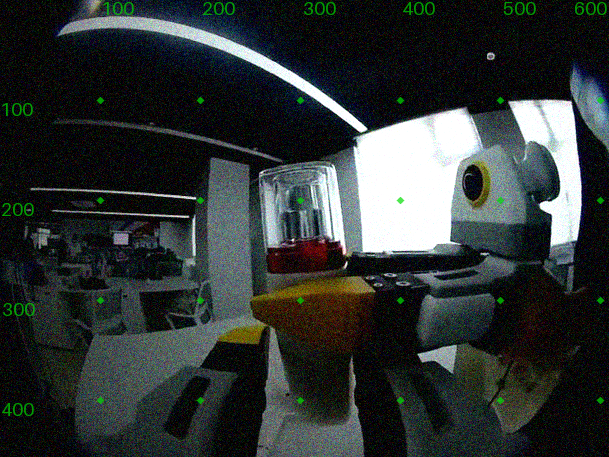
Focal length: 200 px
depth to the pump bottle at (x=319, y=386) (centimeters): 8
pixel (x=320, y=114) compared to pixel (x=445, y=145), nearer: pixel (x=445, y=145)
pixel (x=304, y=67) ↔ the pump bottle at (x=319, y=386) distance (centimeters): 238
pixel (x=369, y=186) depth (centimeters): 262
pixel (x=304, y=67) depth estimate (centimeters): 165
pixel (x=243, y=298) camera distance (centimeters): 304
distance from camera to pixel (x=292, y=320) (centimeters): 6
